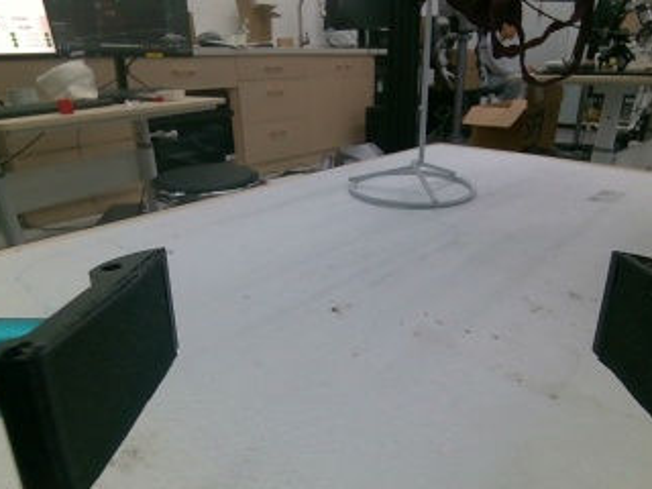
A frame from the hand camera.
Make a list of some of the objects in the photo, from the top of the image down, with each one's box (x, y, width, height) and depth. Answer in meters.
- computer monitor: [45, 0, 147, 57], 1.583 m
- gray metal ring stand: [348, 0, 129, 210], 0.470 m
- wooden drawer cabinet: [236, 55, 72, 24], 2.765 m
- wooden drawer cabinet: [130, 57, 106, 33], 2.521 m
- wooden drawer cabinet: [238, 79, 70, 45], 2.960 m
- cardboard box: [526, 84, 36, 67], 2.261 m
- cardboard box: [463, 100, 65, 51], 2.193 m
- wooden drawer cabinet: [244, 118, 64, 47], 3.000 m
- black round stool: [153, 163, 106, 43], 1.257 m

